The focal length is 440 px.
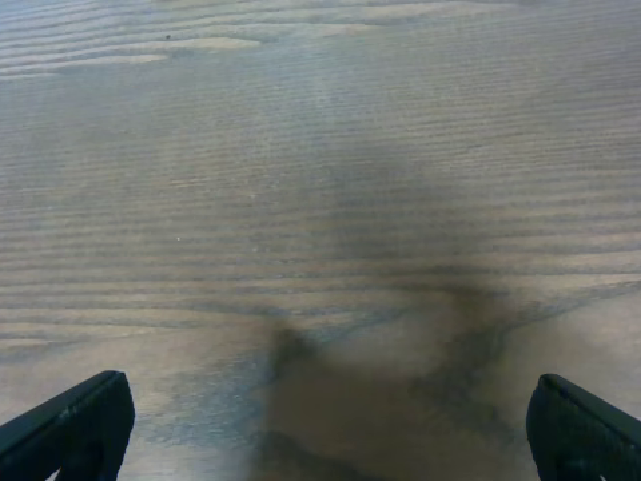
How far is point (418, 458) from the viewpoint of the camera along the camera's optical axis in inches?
6.15

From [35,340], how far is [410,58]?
0.242 meters

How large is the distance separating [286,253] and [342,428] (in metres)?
0.079

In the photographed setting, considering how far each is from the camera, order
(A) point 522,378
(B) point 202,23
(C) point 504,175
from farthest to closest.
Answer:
(B) point 202,23, (C) point 504,175, (A) point 522,378

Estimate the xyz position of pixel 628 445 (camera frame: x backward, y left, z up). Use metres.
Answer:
(-0.063, -0.045, -0.030)

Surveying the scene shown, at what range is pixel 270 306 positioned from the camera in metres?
0.190

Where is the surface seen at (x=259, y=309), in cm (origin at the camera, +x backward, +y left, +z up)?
(-19.1, 2.7, -3.0)

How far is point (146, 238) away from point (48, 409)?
149mm

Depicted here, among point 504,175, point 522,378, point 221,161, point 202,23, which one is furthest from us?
point 202,23

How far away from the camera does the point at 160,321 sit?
0.636ft

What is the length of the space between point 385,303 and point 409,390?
36 mm

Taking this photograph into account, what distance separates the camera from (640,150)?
20.3cm

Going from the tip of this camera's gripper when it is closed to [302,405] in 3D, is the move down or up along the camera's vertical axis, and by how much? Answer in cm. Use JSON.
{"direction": "down", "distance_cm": 3.1}

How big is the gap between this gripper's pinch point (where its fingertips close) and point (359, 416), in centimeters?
7.9

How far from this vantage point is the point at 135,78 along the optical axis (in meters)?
0.270

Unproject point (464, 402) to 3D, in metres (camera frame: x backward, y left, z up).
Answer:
(-0.163, -0.054, -0.061)

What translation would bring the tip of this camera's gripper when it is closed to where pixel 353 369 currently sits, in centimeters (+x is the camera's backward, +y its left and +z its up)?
(-7.9, -1.3, -1.8)

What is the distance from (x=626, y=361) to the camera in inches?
6.37

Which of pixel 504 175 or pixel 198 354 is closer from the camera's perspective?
pixel 198 354

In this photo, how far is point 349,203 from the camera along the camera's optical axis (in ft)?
0.687

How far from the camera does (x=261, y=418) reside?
0.169 meters

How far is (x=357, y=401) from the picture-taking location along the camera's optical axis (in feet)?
0.551

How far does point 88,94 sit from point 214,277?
0.160 metres

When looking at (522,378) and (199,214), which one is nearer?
(522,378)

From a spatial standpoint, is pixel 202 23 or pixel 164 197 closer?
pixel 164 197

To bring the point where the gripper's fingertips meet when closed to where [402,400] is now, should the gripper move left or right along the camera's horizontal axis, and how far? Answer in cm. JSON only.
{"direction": "right", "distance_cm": 3.1}

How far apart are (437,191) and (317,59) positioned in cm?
11.5
